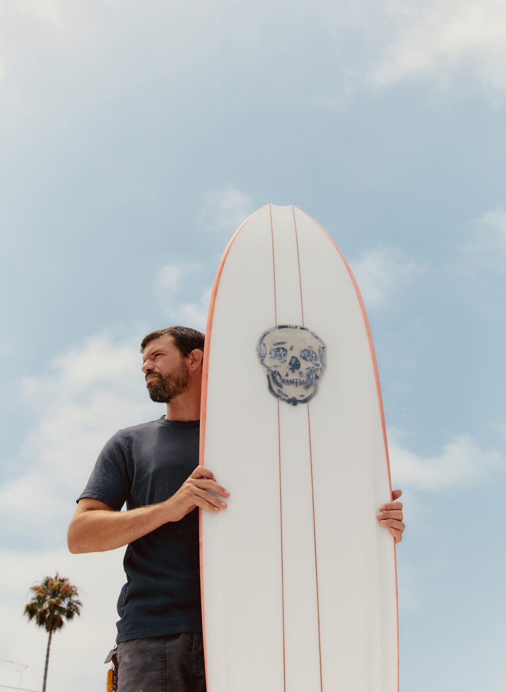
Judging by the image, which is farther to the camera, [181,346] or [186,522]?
[181,346]

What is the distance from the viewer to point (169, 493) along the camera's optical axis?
1957mm

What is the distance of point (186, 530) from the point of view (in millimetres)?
1966

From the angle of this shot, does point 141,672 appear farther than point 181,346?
No

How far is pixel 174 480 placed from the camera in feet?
6.53

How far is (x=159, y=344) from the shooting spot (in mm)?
2418

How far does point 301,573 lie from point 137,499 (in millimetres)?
639

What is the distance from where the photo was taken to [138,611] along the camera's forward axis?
1.80 m

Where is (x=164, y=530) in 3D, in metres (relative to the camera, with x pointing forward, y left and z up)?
(1.94, 0.31, -0.64)

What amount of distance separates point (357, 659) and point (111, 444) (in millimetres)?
1163

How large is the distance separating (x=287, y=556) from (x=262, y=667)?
14.1 inches

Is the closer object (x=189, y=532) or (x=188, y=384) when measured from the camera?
(x=189, y=532)

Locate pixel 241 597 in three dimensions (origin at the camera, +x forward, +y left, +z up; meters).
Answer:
(1.91, 0.04, -0.86)

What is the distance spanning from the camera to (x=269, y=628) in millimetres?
1898

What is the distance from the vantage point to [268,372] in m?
2.25

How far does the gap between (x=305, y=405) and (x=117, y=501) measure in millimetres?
801

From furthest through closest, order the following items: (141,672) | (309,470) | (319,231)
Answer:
(319,231), (309,470), (141,672)

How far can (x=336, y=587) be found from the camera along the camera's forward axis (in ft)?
6.50

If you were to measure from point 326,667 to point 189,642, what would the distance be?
1.58 ft

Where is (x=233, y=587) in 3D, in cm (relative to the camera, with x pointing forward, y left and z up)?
(190, 7, -82)

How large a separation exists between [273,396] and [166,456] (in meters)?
0.48

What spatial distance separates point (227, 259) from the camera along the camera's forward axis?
8.32 ft

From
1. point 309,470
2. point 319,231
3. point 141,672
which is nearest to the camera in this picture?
point 141,672
